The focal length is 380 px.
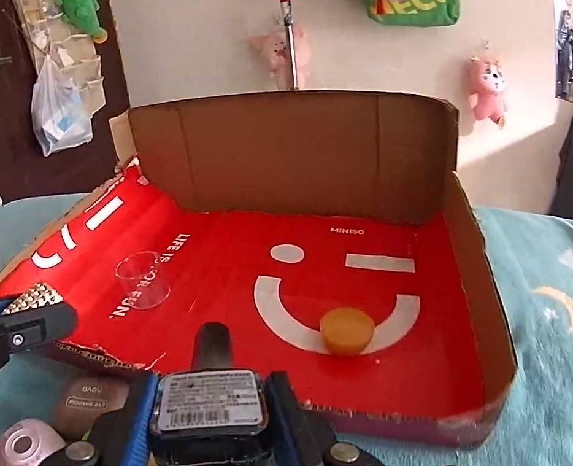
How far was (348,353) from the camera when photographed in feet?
0.775

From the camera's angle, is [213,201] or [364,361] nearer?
[364,361]

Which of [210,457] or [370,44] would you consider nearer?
[210,457]

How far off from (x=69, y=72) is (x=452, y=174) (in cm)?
117.4

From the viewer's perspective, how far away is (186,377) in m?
0.104

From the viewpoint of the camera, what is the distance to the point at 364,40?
122.0cm

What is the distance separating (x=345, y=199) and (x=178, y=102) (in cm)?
20.9

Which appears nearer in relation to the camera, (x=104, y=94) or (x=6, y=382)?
(x=6, y=382)

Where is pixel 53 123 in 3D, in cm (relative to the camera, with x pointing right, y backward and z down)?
(-65.3, -91.2, -34.6)

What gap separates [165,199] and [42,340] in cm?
30.9

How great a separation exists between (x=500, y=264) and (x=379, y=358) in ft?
0.640

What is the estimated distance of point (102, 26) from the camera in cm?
119.9

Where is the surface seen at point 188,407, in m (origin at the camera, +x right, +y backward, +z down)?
(-0.026, -0.092, 0.048)

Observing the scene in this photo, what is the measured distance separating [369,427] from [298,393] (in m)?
0.060

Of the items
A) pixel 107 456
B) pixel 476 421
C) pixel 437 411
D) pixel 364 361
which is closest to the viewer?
pixel 107 456

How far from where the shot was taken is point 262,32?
1.258m

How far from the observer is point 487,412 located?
0.478 ft

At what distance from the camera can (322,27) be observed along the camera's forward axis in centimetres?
121.7

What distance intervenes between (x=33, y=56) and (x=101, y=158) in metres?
0.508

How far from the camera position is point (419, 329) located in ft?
0.865

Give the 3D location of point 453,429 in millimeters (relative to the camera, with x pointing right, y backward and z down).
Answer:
(89, -157, 92)

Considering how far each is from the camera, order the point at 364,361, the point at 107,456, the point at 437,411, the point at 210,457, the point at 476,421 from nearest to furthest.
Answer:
the point at 107,456 < the point at 210,457 < the point at 476,421 < the point at 437,411 < the point at 364,361

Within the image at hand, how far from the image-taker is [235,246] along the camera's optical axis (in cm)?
37.2
